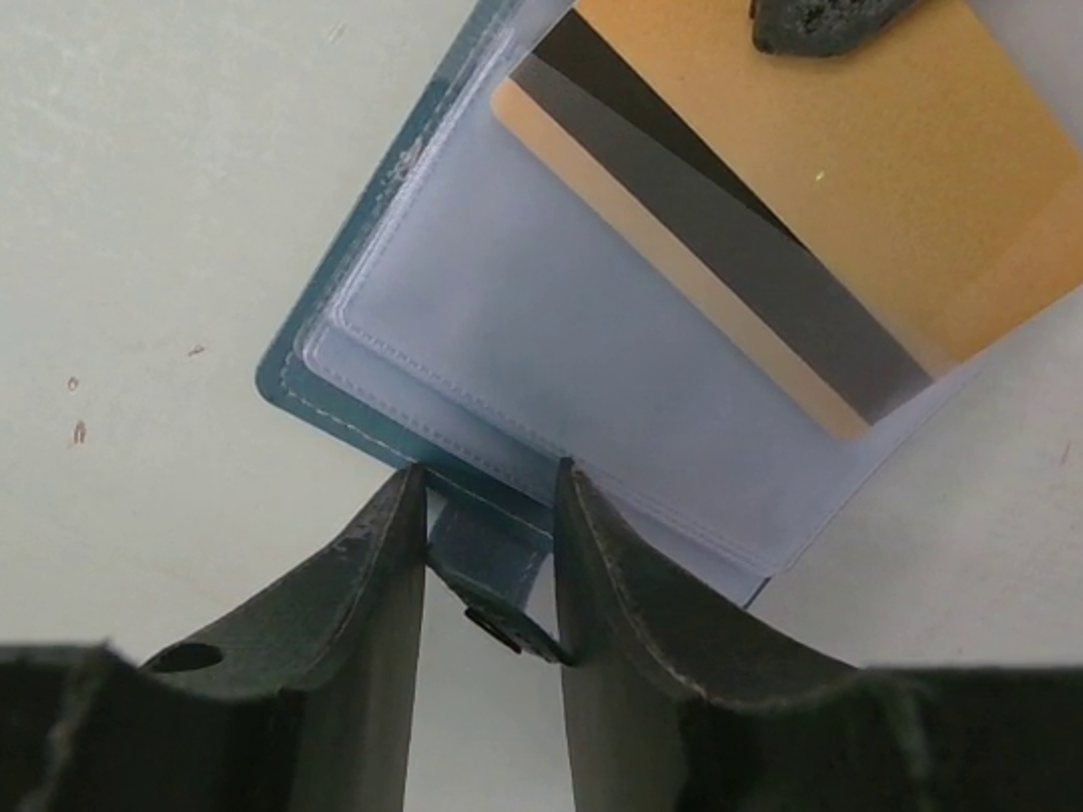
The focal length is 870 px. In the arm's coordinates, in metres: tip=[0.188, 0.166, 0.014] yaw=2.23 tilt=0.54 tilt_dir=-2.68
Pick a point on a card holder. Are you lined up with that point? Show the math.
Card holder: at (492, 345)
Going straight down, the gripper lands at: (486, 480)
Error right in the picture ≈ 0.000 m
Error up in the picture ≈ 0.025 m
Picture right, in the arm's axes = (cos(yaw), sin(yaw)) = (cos(2.23), sin(2.23)) = (-0.612, 0.790)
Picture up, in the arm's axes = (-sin(yaw), cos(yaw)) = (-0.790, -0.612)
Move = error right × picture right + error up × picture up = 0.000 × (-0.612, 0.790) + 0.025 × (-0.790, -0.612) = (-0.020, -0.015) m
New position = tip + move = (0.188, 0.166) + (-0.020, -0.015) = (0.168, 0.151) m
Length of the move = √((-0.020)² + (-0.015)²) = 0.025 m
Lined up (within 0.02 m)? 0.025 ≥ 0.02, so no
